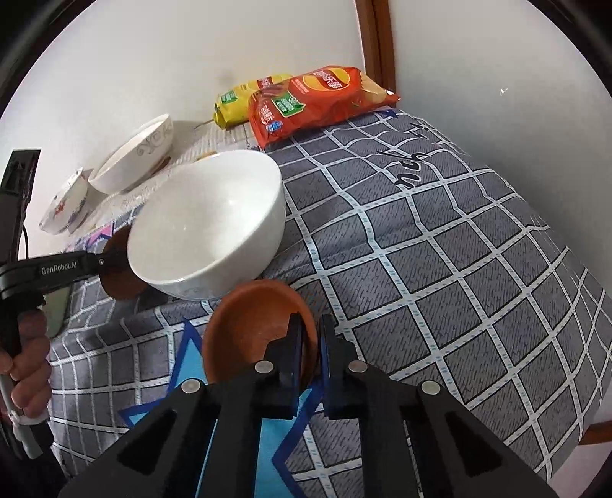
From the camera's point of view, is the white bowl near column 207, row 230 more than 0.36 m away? no
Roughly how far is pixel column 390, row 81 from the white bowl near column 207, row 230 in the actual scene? ~0.516 m
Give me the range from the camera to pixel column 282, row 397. ~0.066 m
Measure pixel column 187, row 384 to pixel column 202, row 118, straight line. ~0.521 m
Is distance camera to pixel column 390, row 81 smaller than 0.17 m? no
